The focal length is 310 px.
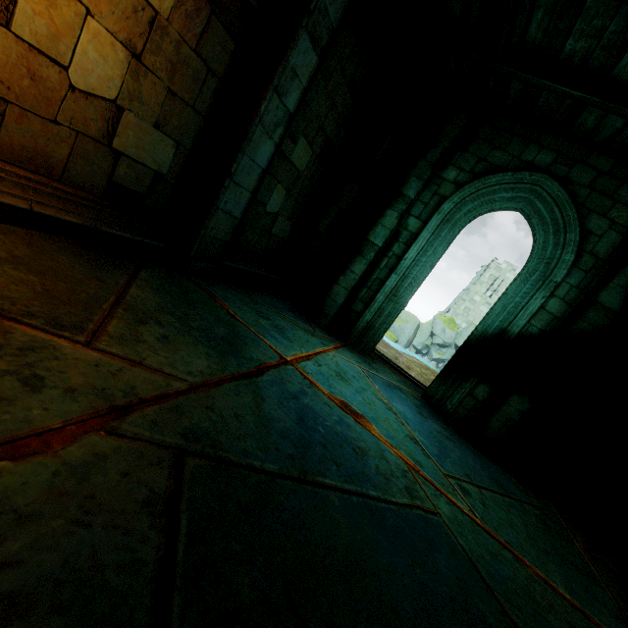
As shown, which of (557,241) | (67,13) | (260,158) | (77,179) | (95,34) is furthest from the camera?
(557,241)

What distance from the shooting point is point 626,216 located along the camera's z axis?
4883 millimetres

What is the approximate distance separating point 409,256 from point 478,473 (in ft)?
12.2

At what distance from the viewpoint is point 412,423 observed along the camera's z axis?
4.50 meters

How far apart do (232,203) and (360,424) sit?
11.5ft

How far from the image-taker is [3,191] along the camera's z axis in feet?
8.63

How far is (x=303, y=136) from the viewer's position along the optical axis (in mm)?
5918

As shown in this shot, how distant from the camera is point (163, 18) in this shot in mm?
3146

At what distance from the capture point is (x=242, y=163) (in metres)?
4.35

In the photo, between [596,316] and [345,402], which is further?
[596,316]

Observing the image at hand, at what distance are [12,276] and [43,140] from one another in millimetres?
1529

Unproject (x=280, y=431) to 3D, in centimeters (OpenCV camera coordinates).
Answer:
(-27, 92, 246)

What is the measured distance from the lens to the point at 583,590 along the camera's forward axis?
3113mm

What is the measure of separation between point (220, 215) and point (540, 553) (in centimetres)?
553

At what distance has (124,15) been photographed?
2887mm

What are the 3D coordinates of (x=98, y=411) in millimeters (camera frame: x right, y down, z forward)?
(-1143, 518, 1666)

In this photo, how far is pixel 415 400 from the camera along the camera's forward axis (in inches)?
224

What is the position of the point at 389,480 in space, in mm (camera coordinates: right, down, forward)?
(663, 1470, 2775)

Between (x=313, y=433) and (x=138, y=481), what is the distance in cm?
152

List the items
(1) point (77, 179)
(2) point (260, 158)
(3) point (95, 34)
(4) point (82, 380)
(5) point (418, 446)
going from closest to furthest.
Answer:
(4) point (82, 380) < (3) point (95, 34) < (1) point (77, 179) < (5) point (418, 446) < (2) point (260, 158)

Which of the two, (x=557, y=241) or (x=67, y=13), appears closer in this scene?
(x=67, y=13)

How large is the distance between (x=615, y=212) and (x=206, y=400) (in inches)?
256

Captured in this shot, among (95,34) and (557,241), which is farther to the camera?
(557,241)
